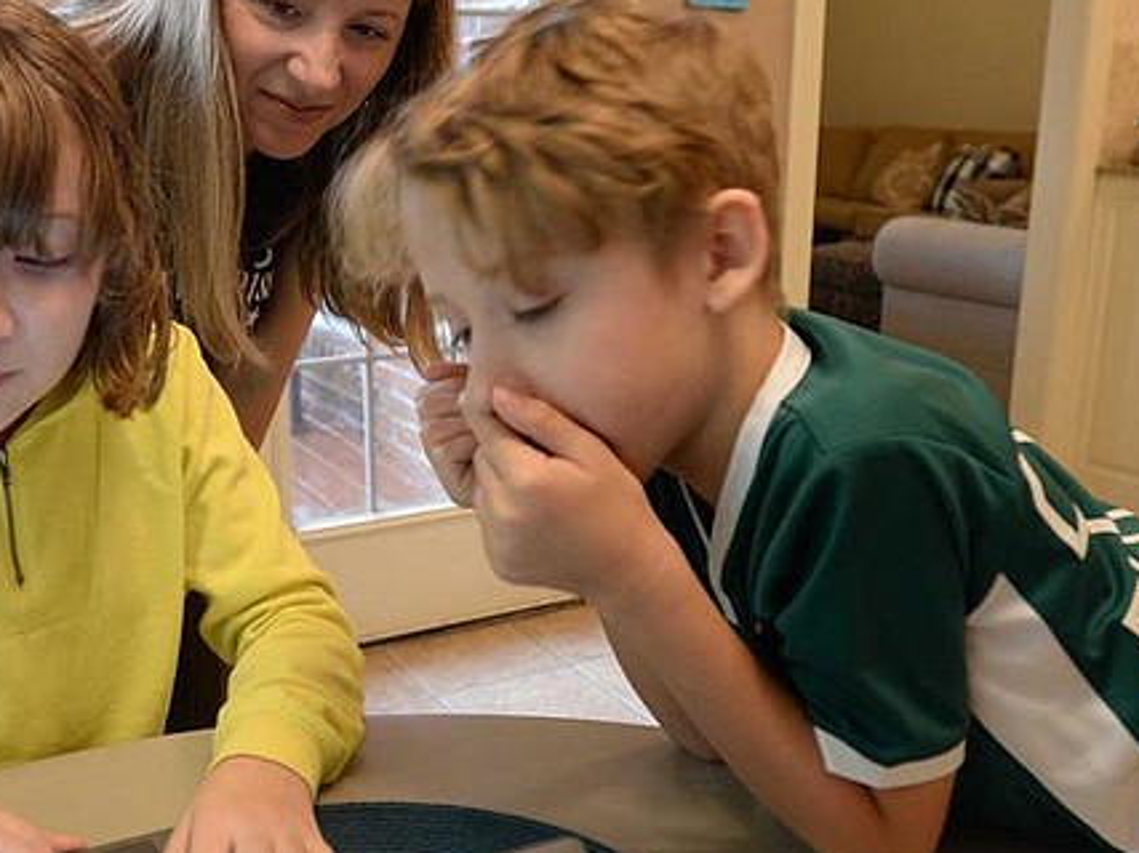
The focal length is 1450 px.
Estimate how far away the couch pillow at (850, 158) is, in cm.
633.6
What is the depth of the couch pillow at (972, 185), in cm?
537.5
